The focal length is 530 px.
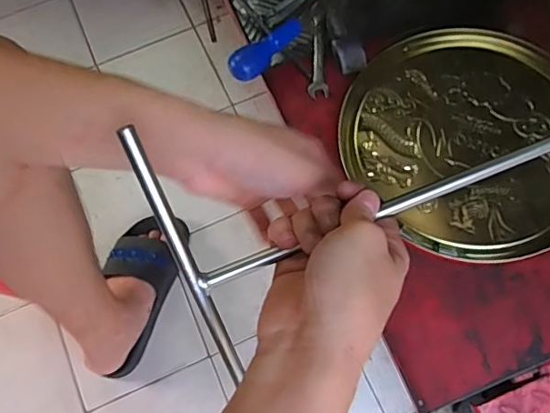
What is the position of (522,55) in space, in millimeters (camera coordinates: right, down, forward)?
(270, -164, 579)

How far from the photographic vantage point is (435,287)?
19.02 inches

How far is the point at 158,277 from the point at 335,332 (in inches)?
24.33

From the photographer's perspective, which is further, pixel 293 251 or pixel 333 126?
pixel 333 126

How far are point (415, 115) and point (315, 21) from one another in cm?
16.2

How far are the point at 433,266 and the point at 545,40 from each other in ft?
0.999

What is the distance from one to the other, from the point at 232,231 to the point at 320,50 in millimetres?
375

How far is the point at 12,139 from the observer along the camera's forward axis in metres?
0.311

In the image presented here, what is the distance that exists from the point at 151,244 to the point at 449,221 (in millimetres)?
485

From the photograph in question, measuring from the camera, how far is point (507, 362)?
1.482 ft

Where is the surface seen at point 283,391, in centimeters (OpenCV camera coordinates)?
(0.4, 8.2, 23.2)

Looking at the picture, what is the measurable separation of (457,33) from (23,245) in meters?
0.499

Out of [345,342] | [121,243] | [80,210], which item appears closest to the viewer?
[345,342]

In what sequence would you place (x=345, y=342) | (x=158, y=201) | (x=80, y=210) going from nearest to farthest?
(x=345, y=342) < (x=158, y=201) < (x=80, y=210)

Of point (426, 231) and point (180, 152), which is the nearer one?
point (180, 152)

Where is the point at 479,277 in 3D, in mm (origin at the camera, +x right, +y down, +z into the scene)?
(191, 67, 488)

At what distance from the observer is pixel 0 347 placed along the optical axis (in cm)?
81.4

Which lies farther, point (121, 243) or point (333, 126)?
point (121, 243)

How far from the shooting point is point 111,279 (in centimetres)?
79.3

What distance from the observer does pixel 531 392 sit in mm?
592

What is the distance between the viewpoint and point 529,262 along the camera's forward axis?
1.618 feet

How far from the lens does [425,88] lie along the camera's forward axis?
1.878 ft

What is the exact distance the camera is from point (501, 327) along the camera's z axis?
0.467m
